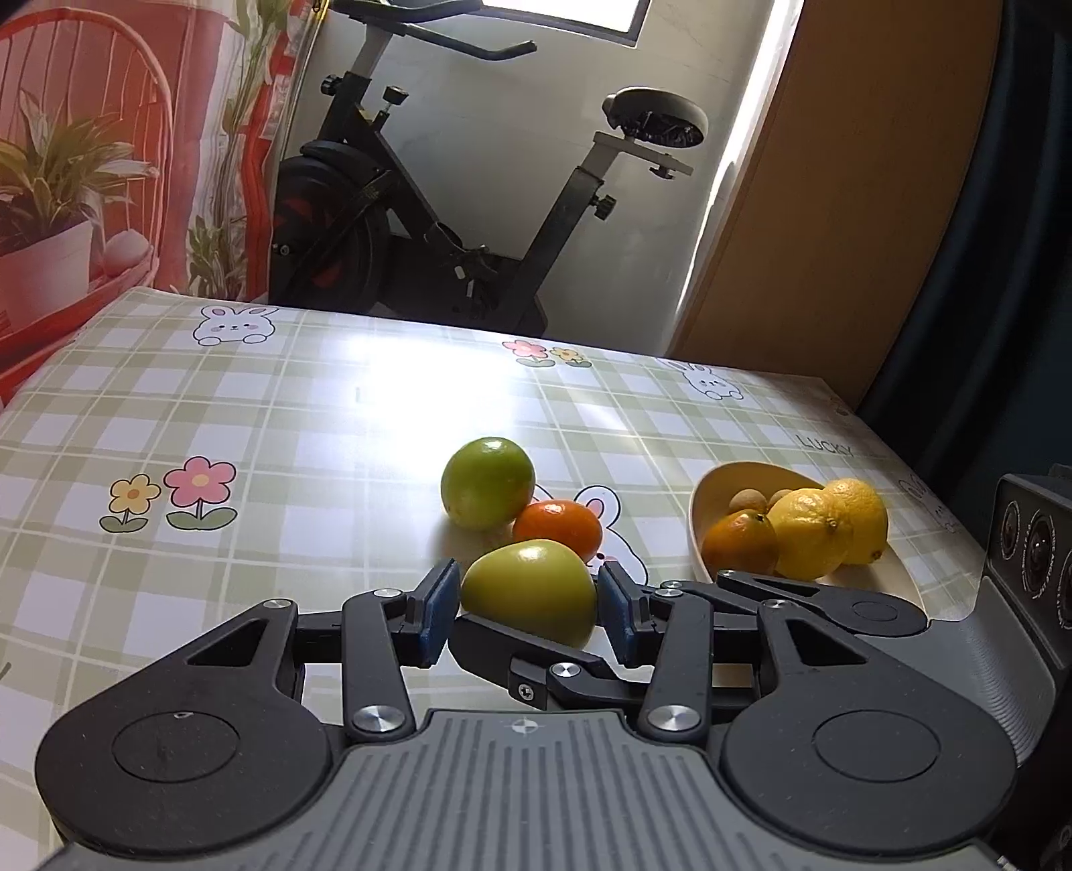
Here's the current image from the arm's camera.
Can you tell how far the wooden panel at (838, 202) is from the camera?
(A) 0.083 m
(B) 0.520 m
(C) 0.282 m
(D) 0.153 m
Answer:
B
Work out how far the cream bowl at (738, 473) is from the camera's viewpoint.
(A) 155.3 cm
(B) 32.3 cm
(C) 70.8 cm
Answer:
B
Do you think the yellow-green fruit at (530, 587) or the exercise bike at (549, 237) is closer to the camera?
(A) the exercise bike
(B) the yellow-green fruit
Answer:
B
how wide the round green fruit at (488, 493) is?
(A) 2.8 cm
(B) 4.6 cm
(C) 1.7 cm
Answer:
B
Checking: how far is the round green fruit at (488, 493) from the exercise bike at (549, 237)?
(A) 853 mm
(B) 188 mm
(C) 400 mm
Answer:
A
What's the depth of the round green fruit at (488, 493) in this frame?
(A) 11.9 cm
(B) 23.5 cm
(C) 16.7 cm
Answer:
B
